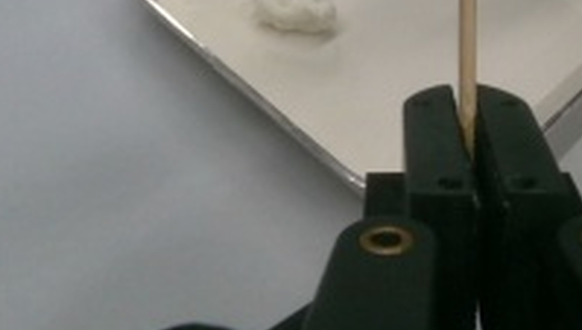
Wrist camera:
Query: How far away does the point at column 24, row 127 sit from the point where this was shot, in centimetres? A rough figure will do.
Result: 20
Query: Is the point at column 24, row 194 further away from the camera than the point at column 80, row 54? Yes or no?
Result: no
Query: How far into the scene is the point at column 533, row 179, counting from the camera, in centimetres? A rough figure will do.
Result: 7
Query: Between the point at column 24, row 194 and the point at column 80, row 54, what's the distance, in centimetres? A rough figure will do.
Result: 5
